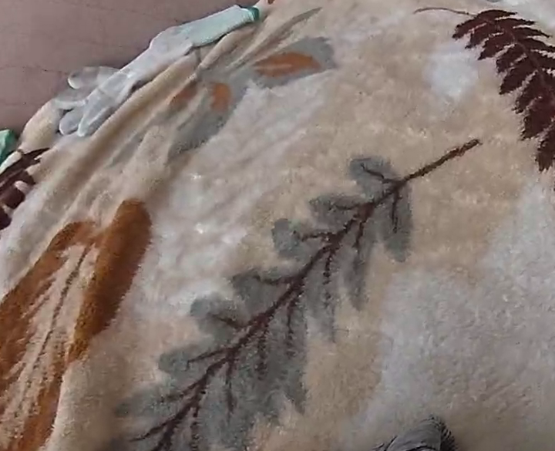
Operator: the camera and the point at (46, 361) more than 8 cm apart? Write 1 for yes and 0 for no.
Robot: 1
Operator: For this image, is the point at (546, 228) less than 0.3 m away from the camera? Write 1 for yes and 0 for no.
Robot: 1
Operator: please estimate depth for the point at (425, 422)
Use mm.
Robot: 118 mm, roughly.
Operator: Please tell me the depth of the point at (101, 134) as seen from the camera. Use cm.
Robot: 31.7 cm, roughly.
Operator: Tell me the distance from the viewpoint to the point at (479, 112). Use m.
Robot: I'd say 0.197 m.
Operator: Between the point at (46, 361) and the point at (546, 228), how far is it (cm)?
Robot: roughly 21.8 cm
